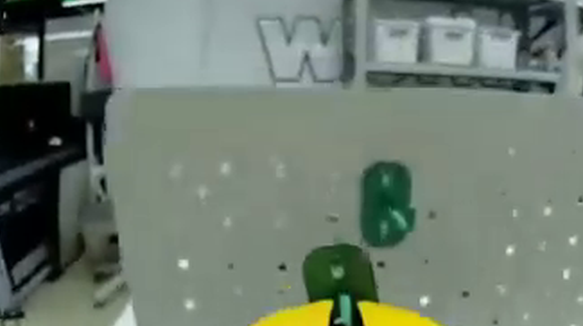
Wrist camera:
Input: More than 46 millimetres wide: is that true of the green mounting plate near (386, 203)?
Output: No
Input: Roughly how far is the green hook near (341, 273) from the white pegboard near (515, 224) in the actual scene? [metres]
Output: Approximately 0.127 metres
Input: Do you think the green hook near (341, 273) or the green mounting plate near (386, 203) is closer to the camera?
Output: The green hook
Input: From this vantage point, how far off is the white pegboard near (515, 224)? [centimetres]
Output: Approximately 19.6 centimetres
